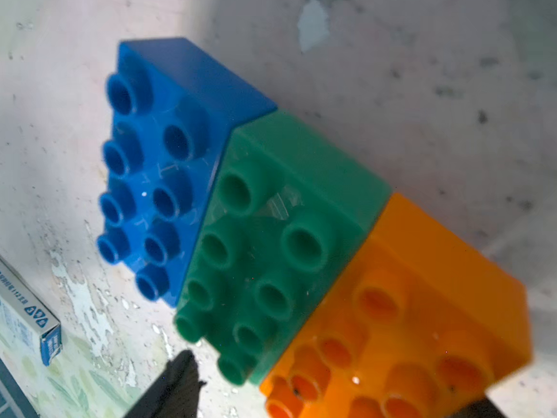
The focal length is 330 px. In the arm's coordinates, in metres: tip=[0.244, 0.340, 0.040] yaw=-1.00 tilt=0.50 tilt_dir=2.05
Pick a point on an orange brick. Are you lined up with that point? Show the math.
Orange brick: pixel (427, 342)
Going straight down, the gripper lands at: (340, 297)
Offset right in the image ≈ 0.032 m
Offset up in the image ≈ 0.037 m (measured in the arm's xy plane; from this camera angle, the point appears below the landing spot)
Image right, in the arm's axes = (cos(yaw), sin(yaw)) = (cos(-1.00), sin(-1.00)) = (0.540, -0.841)
Image up, in the arm's axes = (-sin(yaw), cos(yaw)) = (0.841, 0.540)
Move = offset right * image right + offset up * image up = 0.032 * (0.540, -0.841) + 0.037 * (0.841, 0.540) = (0.048, -0.007) m
Goal = tip + move = (0.244, 0.340) + (0.048, -0.007) = (0.292, 0.333) m
Length of the move = sqrt(0.048^2 + (-0.007)^2) = 0.049 m
Lined up (within 0.02 m)? 0.049 >= 0.02, so no
